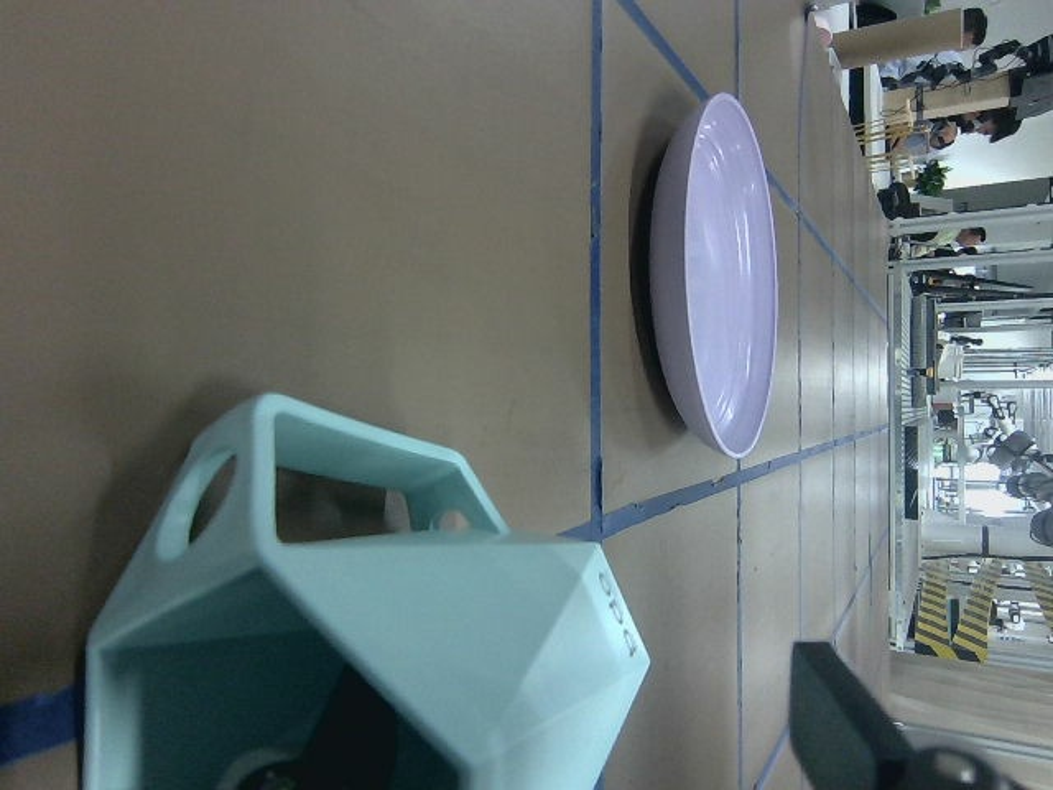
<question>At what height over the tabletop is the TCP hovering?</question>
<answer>6.5 cm</answer>
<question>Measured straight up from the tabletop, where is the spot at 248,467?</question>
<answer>2.6 cm</answer>
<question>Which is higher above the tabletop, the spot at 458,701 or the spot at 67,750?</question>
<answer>the spot at 458,701</answer>
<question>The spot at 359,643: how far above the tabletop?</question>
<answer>5.8 cm</answer>
